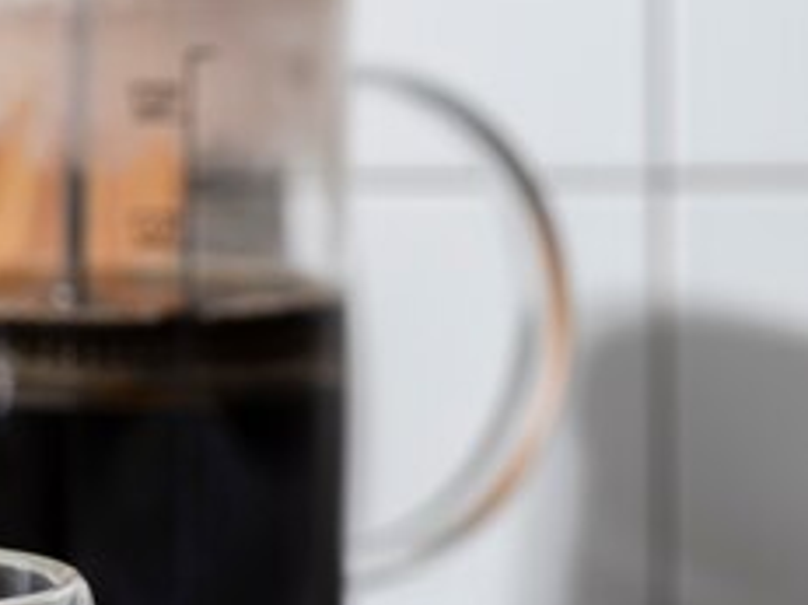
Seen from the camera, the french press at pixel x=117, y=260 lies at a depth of 1.015 m.
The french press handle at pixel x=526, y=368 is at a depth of 1.049 m.
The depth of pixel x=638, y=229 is 1.124 m.
